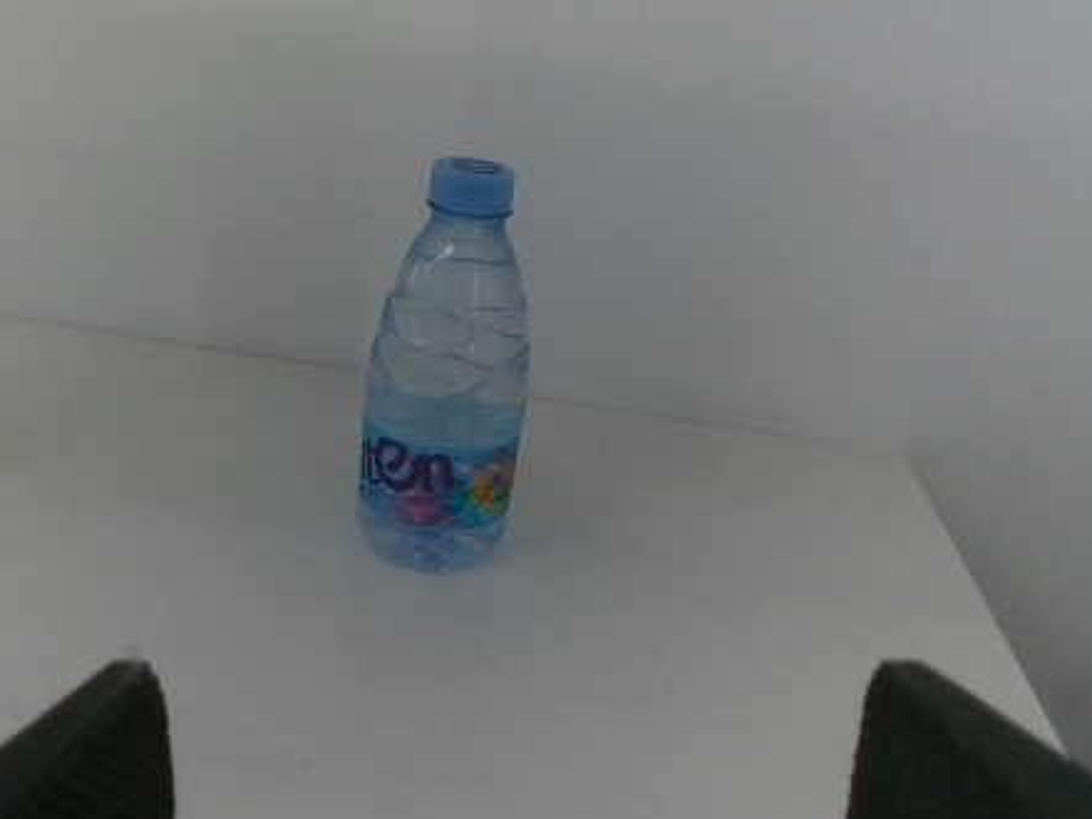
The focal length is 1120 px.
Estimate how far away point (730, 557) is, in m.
0.52
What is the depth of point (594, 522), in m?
0.53
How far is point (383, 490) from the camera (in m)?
0.46
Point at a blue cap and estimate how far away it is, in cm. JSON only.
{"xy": [472, 182], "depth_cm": 39.9}
